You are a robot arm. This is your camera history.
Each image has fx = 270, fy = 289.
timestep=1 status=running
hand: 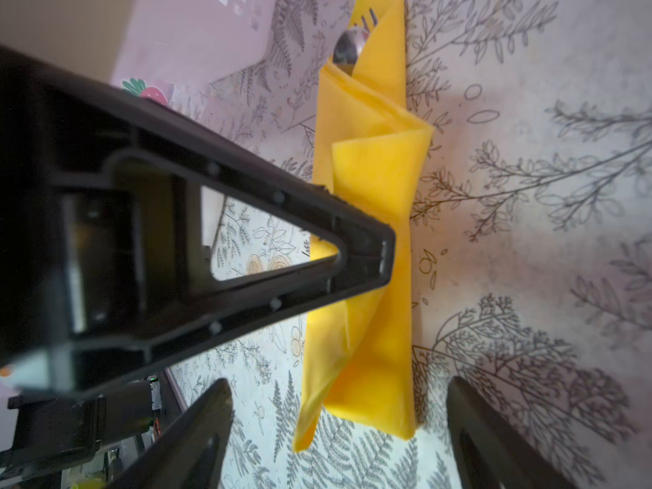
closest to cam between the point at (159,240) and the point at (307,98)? the point at (159,240)
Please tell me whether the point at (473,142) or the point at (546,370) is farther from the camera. the point at (473,142)
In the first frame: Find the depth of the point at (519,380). 87mm
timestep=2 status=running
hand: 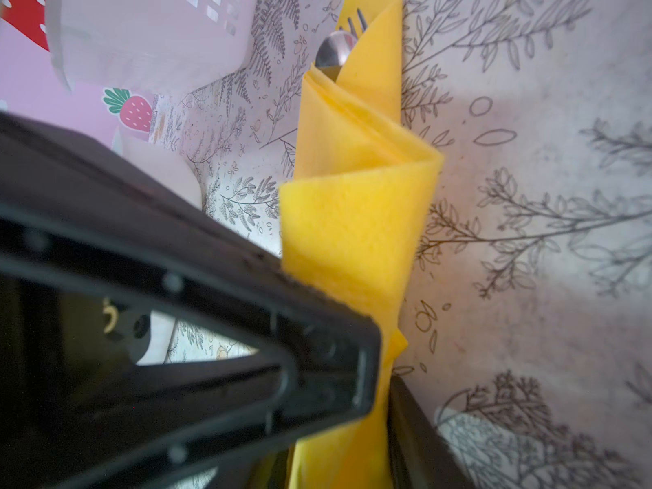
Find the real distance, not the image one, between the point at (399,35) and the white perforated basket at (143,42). 164mm
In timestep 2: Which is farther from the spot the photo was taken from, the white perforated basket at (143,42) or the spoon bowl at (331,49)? the white perforated basket
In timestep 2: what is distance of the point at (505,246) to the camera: 75mm
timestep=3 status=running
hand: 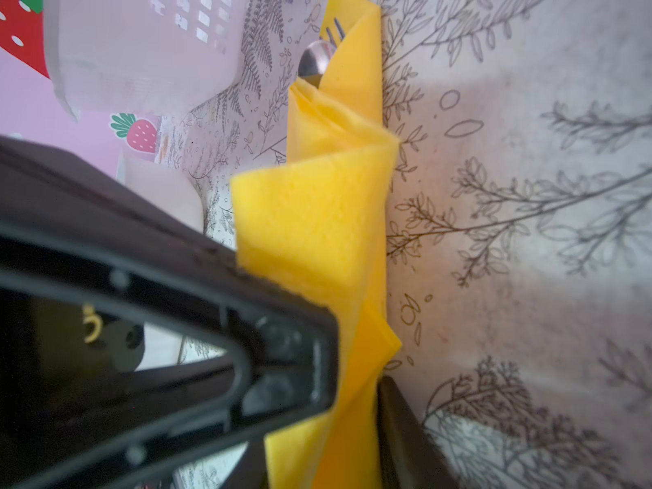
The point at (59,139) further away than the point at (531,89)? yes
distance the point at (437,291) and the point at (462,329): 12mm
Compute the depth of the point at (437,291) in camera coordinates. 85mm
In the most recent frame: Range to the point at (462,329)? 79mm
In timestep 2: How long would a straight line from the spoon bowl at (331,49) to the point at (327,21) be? 42mm
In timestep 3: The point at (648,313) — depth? 51mm
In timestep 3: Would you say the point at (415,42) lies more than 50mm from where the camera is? yes
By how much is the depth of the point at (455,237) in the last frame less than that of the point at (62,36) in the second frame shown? 63mm
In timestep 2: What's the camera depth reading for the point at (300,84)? 161mm
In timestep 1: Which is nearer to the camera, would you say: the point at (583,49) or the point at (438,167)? the point at (583,49)
